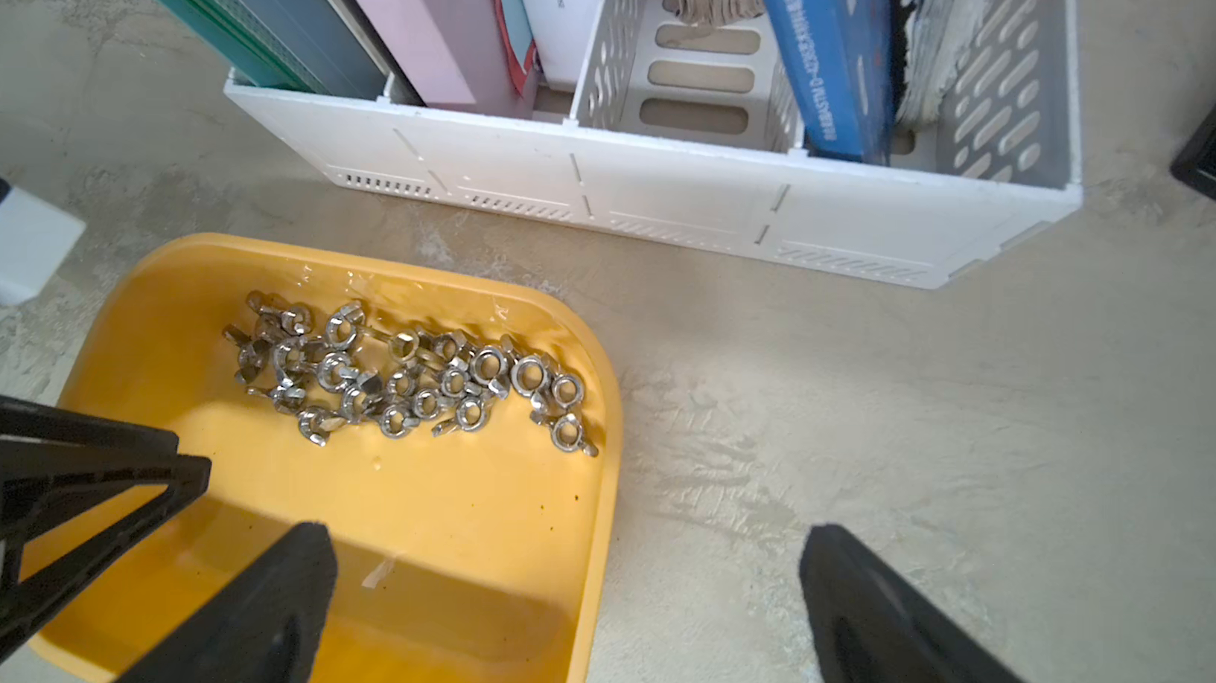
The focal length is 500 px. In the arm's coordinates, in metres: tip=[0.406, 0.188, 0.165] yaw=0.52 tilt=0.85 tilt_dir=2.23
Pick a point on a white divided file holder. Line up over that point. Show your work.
White divided file holder: at (736, 193)
Where the gripper would land: (606, 524)
Error right in the picture ≈ 0.054 m
Error up in the picture ≈ 0.112 m
Picture right, in the arm's axes = (cos(yaw), sin(yaw)) = (cos(0.52), sin(0.52)) = (0.868, 0.497)
Picture up, in the arm's axes = (-sin(yaw), cos(yaw)) = (-0.497, 0.868)
Move = error right × picture right + error up × picture up = 0.054 × (0.868, 0.497) + 0.112 × (-0.497, 0.868) = (-0.009, 0.124) m
Goal = tip + move = (0.406, 0.188) + (-0.009, 0.124) = (0.397, 0.312) m
Length of the move = √((-0.009)² + 0.124²) = 0.124 m
Lined up before the move (within 0.02 m)? 0.124 ≥ 0.02, so no
